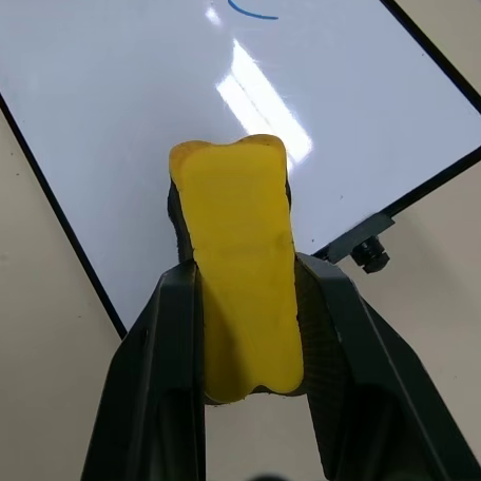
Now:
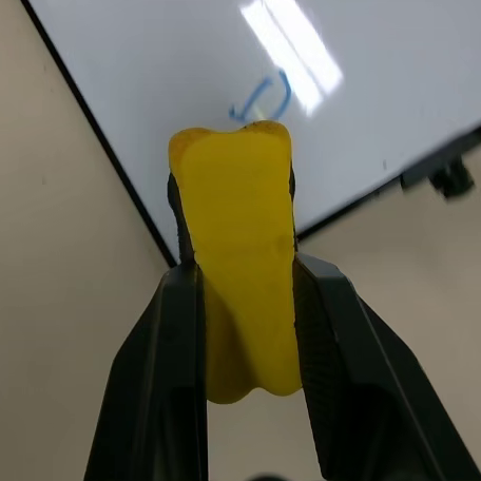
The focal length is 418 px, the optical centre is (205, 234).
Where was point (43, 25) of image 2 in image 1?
[13, 114]
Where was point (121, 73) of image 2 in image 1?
[81, 156]
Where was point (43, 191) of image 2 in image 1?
[5, 264]
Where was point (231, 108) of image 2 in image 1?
hidden
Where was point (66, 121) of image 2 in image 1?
[30, 199]
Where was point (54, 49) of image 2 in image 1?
[21, 134]
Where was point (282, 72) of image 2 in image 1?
hidden
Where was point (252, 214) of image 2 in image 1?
moved
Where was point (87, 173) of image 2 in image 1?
[47, 246]
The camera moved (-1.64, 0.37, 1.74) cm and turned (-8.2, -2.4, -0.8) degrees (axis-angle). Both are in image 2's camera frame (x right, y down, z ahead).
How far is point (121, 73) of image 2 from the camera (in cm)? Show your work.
Match in image 1: (81, 156)
Lens distortion: small
Without the rotation = (81, 156) rotated by (8.2, 2.4, 0.8) degrees = (97, 92)
Disparity in x = 97 - 121 = -24 px
Pixels from centre = 97 - 205 = -108 px
Depth = (focal length · move right - pixels from centre · move ahead) / disparity = (418 · (-1.64) - (-108) · 1.74) / (-24) = (-685.52 - (-187.92)) / (-24) = -497.6 / (-24) = 20.7 cm
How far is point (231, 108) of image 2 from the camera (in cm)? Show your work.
Match in image 1: hidden, so can't triangulate
Estimated depth ≈ 19.5 cm
